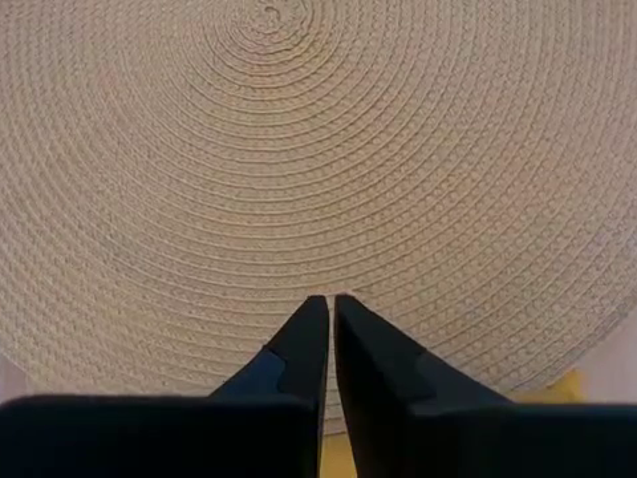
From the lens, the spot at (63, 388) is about 18 cm away.
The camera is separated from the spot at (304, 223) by 19 cm.
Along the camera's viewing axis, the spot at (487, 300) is 18 cm out.
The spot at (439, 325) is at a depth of 17 cm.
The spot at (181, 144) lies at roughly 20 cm from the camera.
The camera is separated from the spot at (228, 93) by 20 cm.
